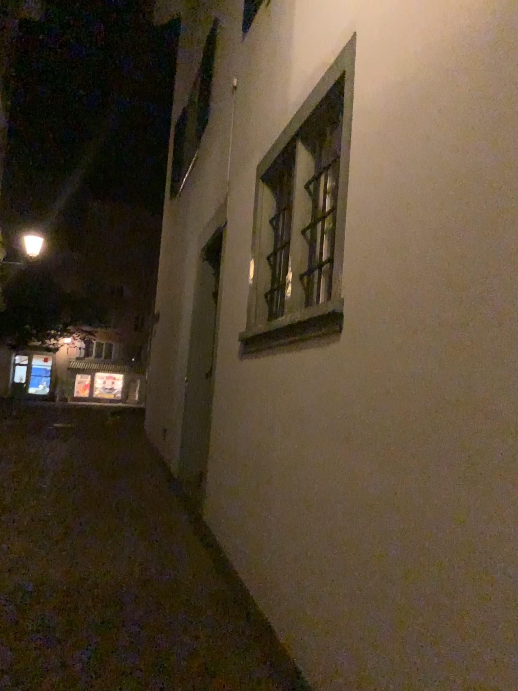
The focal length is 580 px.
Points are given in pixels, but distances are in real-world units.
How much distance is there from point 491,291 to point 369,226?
91cm

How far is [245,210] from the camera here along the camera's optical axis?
4.84m

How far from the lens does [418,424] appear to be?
6.33 ft

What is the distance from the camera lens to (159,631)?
11.2 feet

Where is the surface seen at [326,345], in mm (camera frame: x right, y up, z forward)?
(333, -36, 2797)

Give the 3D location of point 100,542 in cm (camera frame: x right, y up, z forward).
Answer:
(-133, -172, 484)

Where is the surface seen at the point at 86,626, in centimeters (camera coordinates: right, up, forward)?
(-102, -172, 343)

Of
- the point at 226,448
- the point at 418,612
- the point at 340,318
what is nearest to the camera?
the point at 418,612

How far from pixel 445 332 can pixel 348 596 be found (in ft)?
3.80

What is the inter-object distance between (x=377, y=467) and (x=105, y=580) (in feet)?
9.11

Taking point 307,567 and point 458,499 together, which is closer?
point 458,499

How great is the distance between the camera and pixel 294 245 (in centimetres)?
373

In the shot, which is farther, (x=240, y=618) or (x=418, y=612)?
(x=240, y=618)

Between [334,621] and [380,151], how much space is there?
1.96 metres

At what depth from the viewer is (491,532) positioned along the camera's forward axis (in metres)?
1.53

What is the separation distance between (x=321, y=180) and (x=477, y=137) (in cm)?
163

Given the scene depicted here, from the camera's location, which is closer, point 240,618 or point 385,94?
point 385,94

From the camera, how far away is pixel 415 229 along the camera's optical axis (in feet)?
6.80

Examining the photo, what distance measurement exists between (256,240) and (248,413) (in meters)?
1.38

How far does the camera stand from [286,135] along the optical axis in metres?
3.71

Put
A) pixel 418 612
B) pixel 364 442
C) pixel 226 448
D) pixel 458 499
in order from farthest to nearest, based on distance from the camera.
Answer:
pixel 226 448 → pixel 364 442 → pixel 418 612 → pixel 458 499

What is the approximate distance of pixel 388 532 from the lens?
2033mm

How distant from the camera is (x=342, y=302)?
2.65 meters
